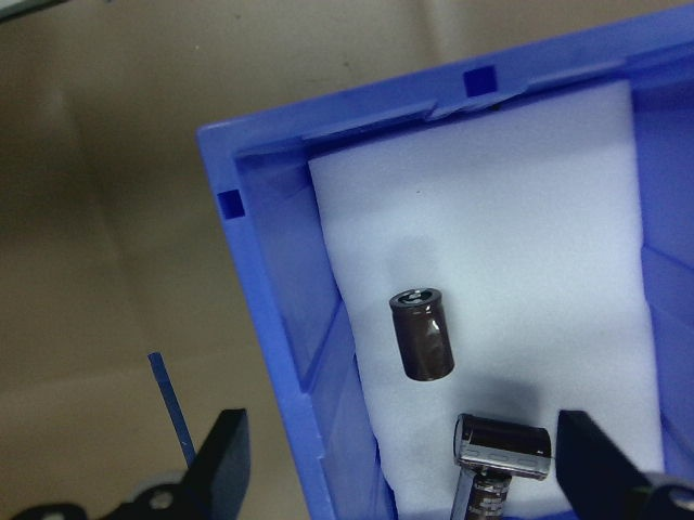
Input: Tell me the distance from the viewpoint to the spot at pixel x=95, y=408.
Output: ~366 millimeters
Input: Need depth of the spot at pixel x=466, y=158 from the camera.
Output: ~269 millimeters
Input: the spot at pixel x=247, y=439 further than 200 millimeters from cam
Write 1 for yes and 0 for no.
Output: 0
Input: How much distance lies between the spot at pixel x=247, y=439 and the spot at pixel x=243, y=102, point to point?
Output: ~222 millimeters
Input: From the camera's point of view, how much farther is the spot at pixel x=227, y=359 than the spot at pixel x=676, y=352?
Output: ~82 millimeters
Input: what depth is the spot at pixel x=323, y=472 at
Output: ~202 millimeters
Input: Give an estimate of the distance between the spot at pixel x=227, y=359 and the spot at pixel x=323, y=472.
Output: ~161 millimeters
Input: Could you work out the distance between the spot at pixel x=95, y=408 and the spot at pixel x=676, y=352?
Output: ~377 millimeters
